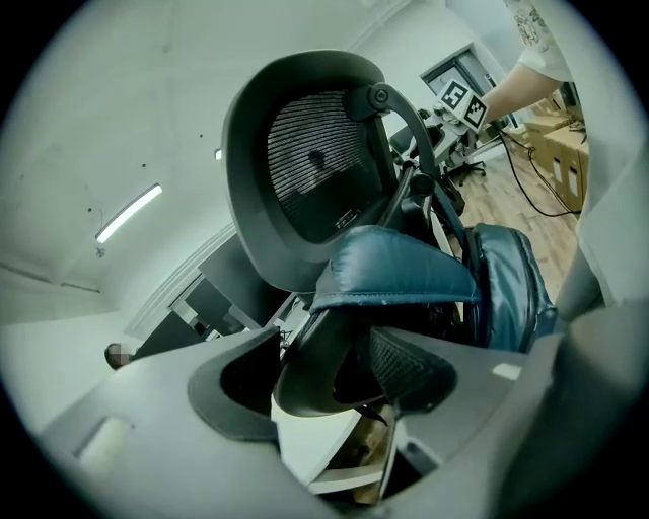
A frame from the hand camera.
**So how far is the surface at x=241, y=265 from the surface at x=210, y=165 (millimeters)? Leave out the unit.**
3343

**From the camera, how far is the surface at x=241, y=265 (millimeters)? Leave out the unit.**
479

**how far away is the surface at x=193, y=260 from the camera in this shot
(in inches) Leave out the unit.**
91.9

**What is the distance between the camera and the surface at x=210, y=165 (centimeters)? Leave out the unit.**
236.3

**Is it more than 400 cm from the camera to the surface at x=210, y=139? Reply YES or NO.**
NO

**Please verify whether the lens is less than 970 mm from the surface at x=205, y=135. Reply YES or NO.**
NO

